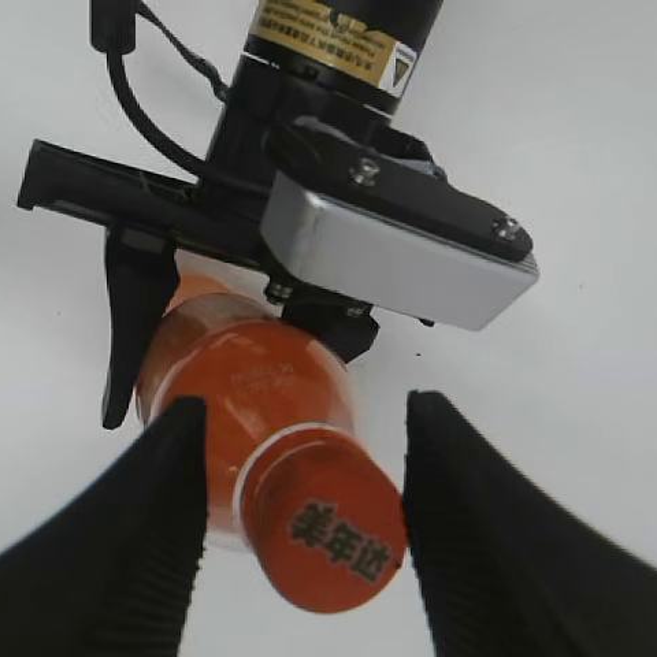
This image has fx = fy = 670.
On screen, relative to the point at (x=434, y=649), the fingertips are higher.
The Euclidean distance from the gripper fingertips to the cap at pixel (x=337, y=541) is 0.018 m.
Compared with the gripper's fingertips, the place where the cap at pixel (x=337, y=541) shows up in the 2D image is lower.
